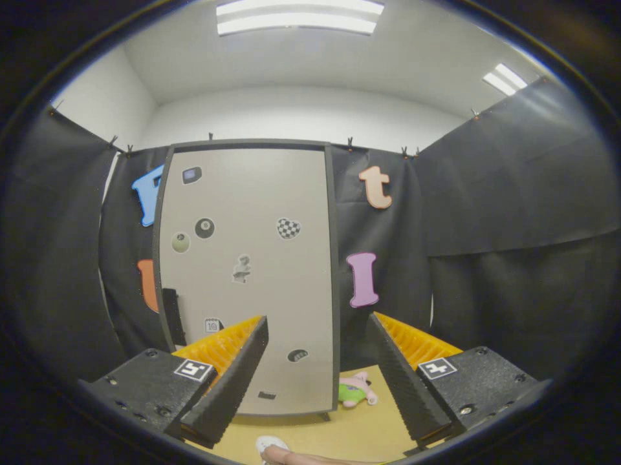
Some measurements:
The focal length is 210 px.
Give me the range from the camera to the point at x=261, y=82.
Around 1.624 metres.

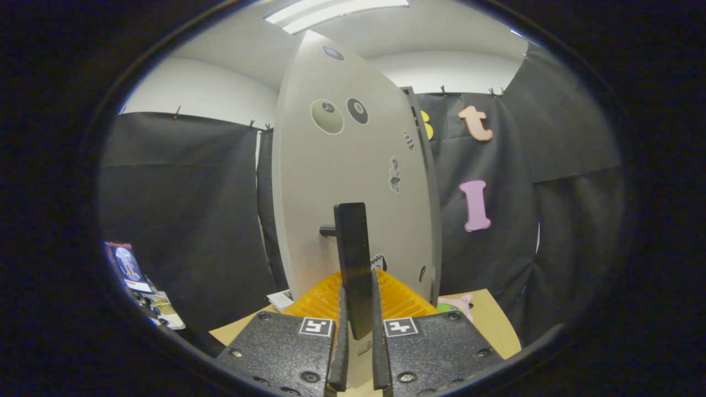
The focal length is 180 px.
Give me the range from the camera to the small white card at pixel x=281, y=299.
Around 0.670 metres.

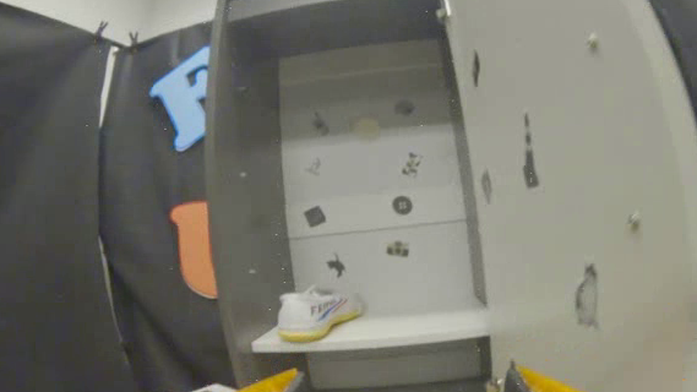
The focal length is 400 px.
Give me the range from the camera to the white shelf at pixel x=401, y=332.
Around 0.512 metres.

